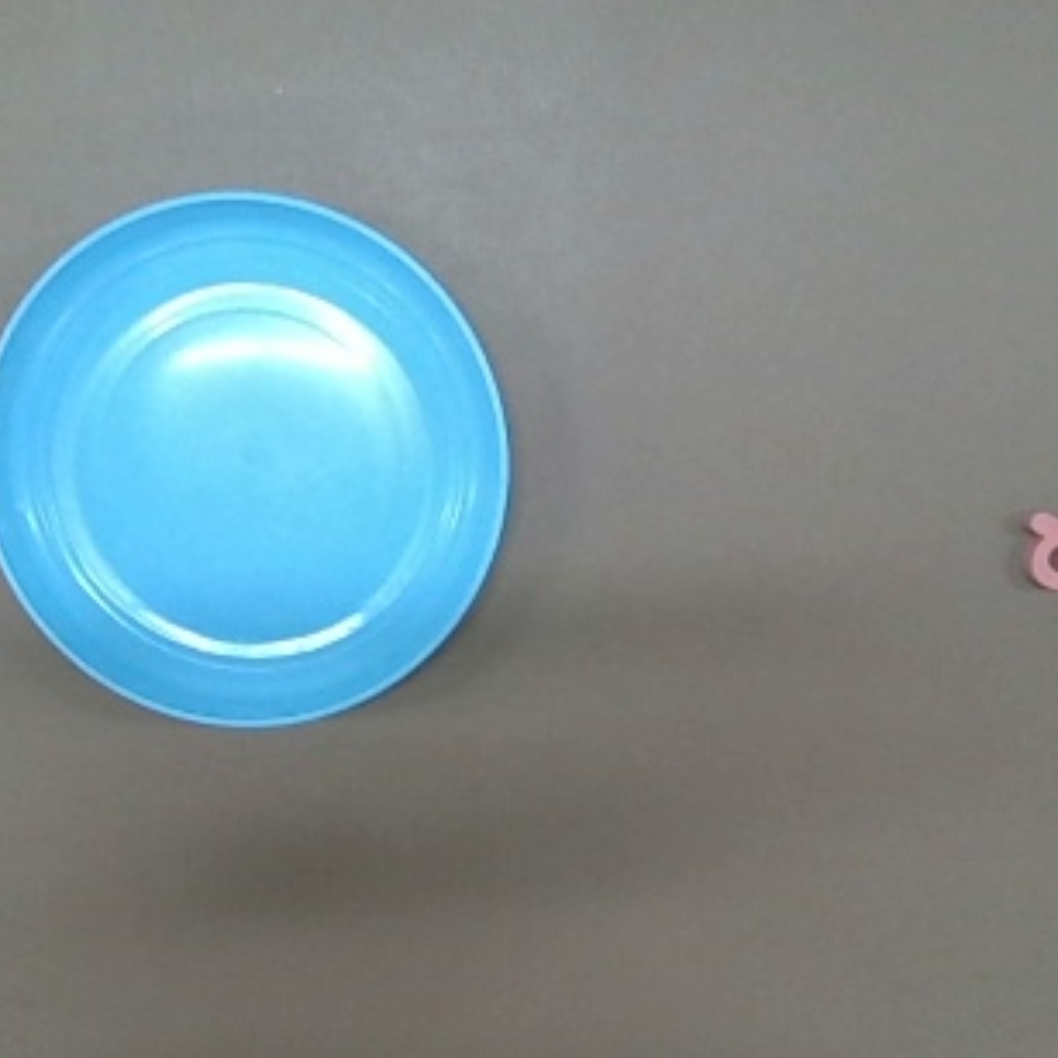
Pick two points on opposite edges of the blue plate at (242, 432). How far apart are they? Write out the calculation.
Physical span ≈ 19.8 cm
Edge pixels: (242, 194), (242, 725)
Span in pixels = 725 - 194 = 531 px
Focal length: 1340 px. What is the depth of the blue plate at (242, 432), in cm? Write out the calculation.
Distance from the camera = focal length × physical span / span in pixels = 1340 × 19.8 / 531 = 50.0 cm
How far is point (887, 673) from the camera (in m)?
0.545
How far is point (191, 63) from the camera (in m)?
0.490
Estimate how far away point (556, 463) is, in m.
0.524
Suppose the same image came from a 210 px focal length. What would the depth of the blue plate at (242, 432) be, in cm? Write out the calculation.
Distance from the camera = focal length × physical span / span in pixels = 210 × 19.8 / 531 = 7.8 cm
